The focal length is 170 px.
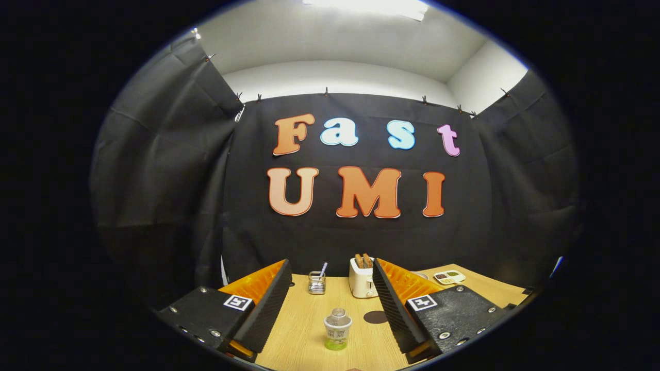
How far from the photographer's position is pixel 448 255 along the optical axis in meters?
0.834

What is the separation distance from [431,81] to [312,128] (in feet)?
5.261

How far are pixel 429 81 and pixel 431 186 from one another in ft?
4.983

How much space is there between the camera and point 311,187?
0.907 metres

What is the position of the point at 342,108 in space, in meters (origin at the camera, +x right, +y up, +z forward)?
(0.050, 0.657, 1.025)

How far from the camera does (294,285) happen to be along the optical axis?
661 millimetres

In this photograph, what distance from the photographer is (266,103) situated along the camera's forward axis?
3.546 feet

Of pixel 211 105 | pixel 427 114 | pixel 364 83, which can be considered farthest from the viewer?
pixel 364 83

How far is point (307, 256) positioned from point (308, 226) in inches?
7.58

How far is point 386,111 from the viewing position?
1.005 metres

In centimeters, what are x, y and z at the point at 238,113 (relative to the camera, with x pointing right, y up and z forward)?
(-76.7, 72.7, 105.3)

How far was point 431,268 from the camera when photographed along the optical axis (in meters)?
0.807

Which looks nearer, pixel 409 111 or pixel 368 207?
pixel 368 207

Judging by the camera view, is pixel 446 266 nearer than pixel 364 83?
Yes

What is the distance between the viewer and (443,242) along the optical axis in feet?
2.773

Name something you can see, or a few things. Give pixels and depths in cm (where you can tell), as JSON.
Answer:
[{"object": "pale wood-grain table", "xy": [304, 330]}, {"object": "white toaster", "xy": [363, 278], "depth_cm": 55.1}, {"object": "dark round coaster", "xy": [375, 317]}, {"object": "glass cup", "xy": [317, 283]}, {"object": "small clear plastic bottle", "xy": [337, 329]}]

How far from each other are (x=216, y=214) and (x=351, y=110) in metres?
1.154

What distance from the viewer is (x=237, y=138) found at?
100.9 cm
